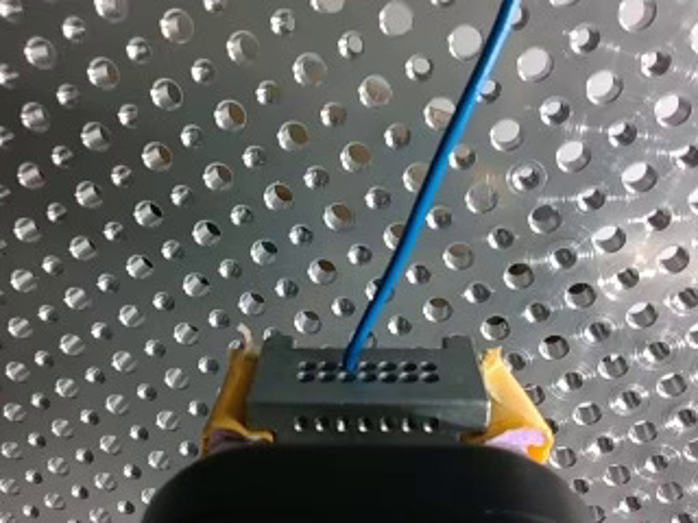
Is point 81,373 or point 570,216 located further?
point 81,373

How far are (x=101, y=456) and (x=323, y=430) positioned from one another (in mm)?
187

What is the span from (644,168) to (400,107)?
0.073 meters

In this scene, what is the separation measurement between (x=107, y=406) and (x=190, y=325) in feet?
0.165

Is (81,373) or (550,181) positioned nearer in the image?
(550,181)

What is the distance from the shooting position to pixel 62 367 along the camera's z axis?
0.810ft

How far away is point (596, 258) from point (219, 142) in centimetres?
12.2

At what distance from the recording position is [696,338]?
0.685 ft

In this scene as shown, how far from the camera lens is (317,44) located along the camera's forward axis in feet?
0.621

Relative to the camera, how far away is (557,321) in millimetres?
211

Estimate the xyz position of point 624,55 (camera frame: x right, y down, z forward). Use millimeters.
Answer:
(75, -56, 179)

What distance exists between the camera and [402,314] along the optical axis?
0.716 feet

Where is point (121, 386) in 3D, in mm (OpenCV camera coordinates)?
(-85, 47, 247)

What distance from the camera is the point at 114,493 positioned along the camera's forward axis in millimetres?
269

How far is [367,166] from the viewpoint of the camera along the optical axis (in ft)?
0.662

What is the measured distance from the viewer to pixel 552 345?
22.0cm

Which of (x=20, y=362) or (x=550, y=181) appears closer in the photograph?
(x=550, y=181)

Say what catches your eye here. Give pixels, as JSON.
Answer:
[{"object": "connector", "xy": [369, 391]}]
